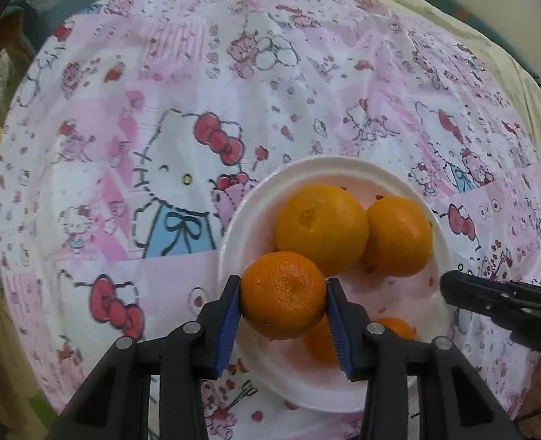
Identify the one closer to the camera: the pink Hello Kitty cloth at (167, 162) or the orange mandarin at (283, 295).
orange mandarin

depth from camera for pixel (90, 205)
[mm] Number only.
140

please estimate depth for pixel (148, 155)
[mm] Number only.
169

The orange mandarin at (283, 295) and the pink Hello Kitty cloth at (167, 162): distance in mm? Number only.
138

Can you tell me whether the white plate at (239, 224) or pixel (266, 143) is closer to the camera?
white plate at (239, 224)

